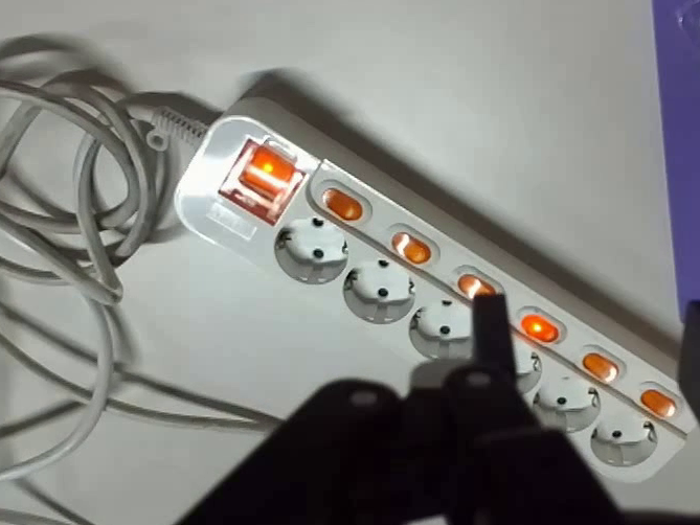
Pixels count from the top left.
Input: distance from camera to the spot at (x=480, y=130)?
Output: 15.9 in
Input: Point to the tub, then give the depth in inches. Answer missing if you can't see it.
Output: missing
Input: Where in the image can you see the adapter? Answer missing if you can't see it.
Output: (x=424, y=286)
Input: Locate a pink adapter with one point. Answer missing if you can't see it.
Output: missing
